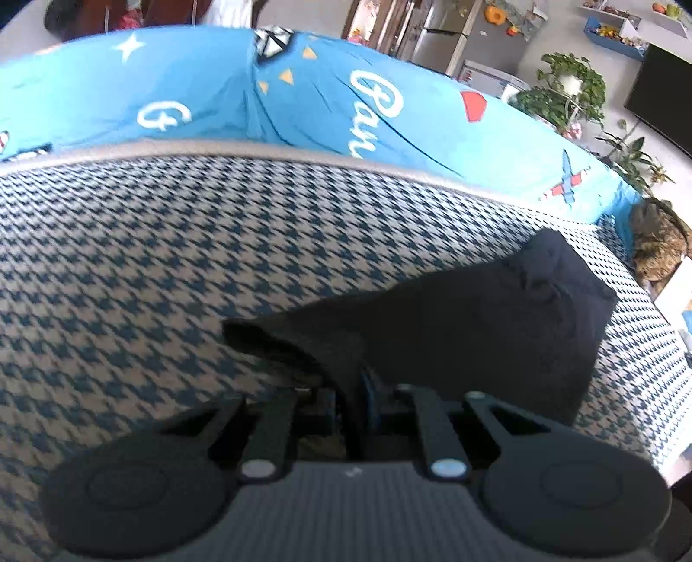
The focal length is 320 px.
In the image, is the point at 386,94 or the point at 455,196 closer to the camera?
the point at 386,94

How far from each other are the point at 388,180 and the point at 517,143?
0.29 m

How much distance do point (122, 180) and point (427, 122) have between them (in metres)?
0.42

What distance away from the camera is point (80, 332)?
0.16 meters

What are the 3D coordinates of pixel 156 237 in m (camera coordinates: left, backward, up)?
(0.169, -0.237, 0.052)

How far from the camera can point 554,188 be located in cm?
56.2

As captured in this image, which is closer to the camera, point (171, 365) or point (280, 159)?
point (171, 365)

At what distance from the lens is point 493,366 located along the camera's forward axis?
225 mm

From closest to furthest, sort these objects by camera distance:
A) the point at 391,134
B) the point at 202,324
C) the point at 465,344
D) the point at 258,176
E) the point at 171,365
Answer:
the point at 171,365 < the point at 202,324 < the point at 465,344 < the point at 258,176 < the point at 391,134

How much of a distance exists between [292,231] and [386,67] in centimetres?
30.2

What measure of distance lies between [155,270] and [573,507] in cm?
26.9

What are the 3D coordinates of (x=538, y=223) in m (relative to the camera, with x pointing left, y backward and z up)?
(-0.337, -0.507, 0.136)

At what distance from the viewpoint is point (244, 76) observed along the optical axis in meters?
0.32

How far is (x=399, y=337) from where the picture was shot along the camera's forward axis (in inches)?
8.53

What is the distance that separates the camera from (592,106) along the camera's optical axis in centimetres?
119.0

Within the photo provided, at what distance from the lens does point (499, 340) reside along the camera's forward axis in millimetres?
243

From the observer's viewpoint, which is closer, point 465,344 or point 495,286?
point 465,344

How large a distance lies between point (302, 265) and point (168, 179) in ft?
0.62

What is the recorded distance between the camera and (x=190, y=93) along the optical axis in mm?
314

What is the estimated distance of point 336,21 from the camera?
2.79 metres

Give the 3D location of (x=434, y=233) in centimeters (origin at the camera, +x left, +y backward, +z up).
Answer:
(-9.3, -35.5, 7.4)

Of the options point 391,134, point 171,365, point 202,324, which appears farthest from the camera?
point 391,134

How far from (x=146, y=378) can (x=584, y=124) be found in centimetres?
214.4
